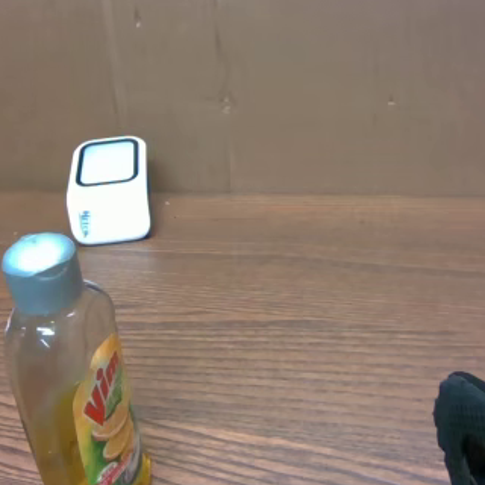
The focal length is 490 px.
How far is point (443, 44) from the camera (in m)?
0.51
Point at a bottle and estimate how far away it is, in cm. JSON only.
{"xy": [62, 347], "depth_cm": 21.2}
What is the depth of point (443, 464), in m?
0.28
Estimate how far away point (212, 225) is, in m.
0.58
